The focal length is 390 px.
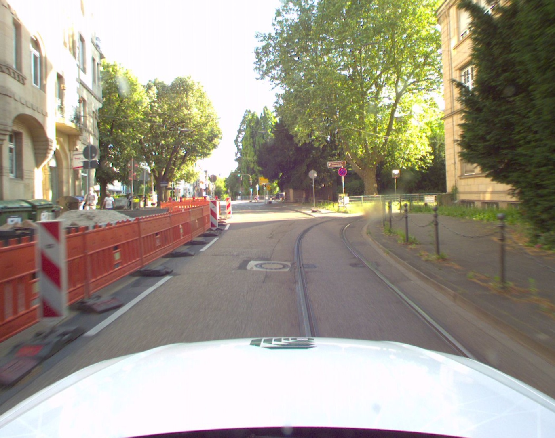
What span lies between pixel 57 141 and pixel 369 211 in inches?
780

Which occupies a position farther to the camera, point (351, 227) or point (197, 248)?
point (351, 227)

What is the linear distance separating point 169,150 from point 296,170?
15851mm

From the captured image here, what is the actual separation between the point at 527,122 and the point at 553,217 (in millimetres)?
2190

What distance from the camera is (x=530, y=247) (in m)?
8.57

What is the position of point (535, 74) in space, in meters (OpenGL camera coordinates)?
(4.64, 2.56, -6.86)

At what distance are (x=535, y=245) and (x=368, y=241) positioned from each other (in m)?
4.51

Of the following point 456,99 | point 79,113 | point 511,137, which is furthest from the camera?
point 79,113

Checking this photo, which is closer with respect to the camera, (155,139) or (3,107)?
(3,107)

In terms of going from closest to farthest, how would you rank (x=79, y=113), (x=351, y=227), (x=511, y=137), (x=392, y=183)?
(x=511, y=137)
(x=351, y=227)
(x=79, y=113)
(x=392, y=183)

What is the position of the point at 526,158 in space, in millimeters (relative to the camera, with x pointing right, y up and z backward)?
(5196, 1246, -8115)

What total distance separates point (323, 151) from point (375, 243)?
120ft

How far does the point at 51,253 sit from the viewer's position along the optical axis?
4241 millimetres

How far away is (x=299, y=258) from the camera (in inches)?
379

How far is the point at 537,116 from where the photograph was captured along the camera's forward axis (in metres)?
7.85

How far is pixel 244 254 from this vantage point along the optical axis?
391 inches

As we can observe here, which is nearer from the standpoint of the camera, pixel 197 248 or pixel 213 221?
pixel 197 248

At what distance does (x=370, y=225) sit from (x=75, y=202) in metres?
14.1

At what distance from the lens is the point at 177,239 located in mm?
10553

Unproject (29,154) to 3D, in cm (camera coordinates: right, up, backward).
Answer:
(-1033, 266, -1614)

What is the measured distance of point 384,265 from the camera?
8257mm

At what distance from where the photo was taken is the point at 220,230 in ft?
53.6

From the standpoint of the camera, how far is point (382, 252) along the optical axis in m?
9.84
